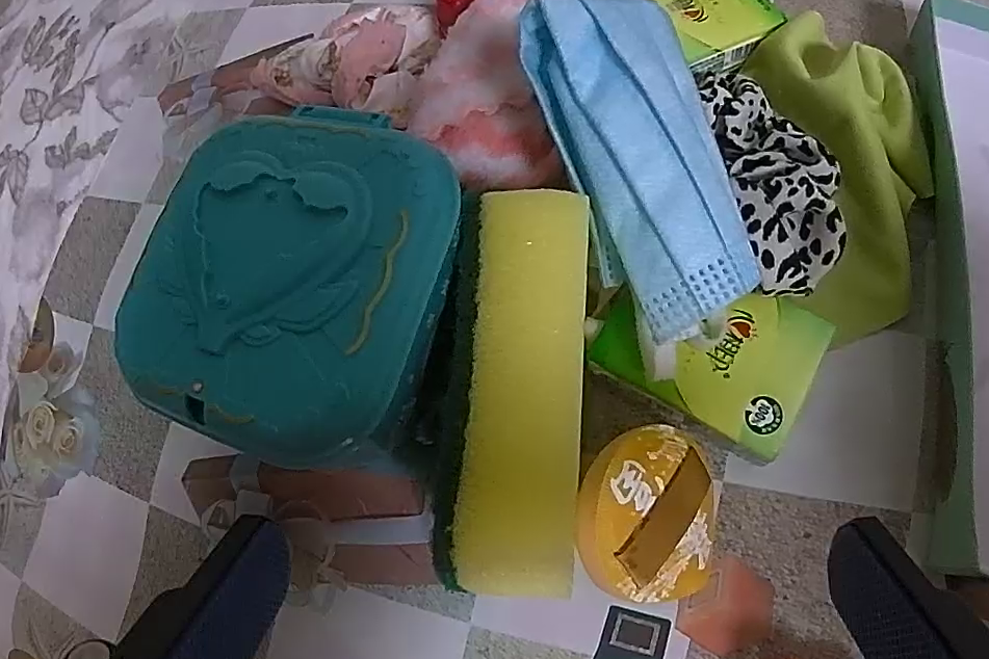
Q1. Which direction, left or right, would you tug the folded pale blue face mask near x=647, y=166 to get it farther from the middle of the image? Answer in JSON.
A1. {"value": "right"}

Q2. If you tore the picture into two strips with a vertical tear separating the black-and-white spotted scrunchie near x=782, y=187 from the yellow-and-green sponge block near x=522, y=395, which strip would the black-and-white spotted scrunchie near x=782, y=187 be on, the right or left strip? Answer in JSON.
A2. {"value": "right"}

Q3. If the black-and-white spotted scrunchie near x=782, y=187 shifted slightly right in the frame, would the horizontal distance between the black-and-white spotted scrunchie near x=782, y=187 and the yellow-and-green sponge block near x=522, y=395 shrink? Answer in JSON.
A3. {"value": "no"}

